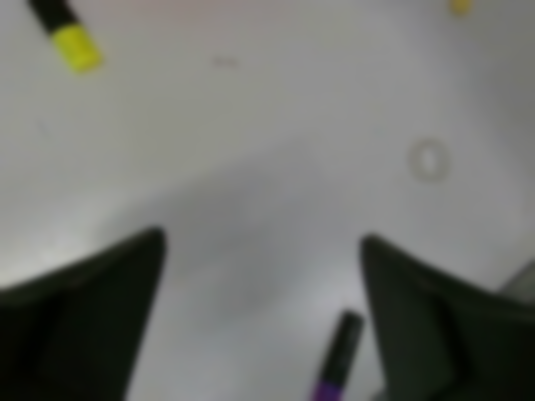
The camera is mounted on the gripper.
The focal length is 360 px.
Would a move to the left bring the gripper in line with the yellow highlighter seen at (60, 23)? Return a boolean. true
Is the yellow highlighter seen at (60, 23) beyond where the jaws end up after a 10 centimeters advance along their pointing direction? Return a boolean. true
